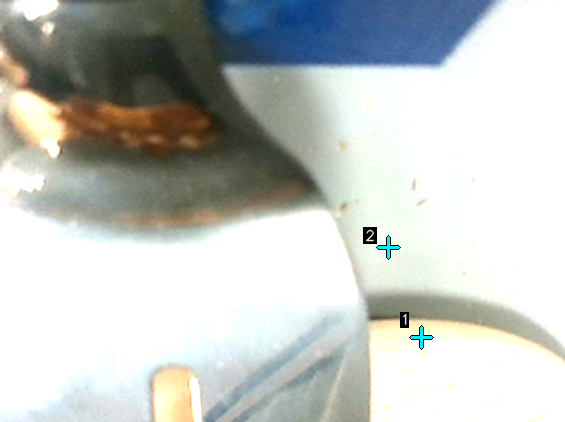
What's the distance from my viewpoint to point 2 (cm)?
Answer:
14.4 centimeters
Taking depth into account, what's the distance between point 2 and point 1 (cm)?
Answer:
2.1 centimeters
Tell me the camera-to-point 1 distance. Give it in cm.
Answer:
13.2 centimeters
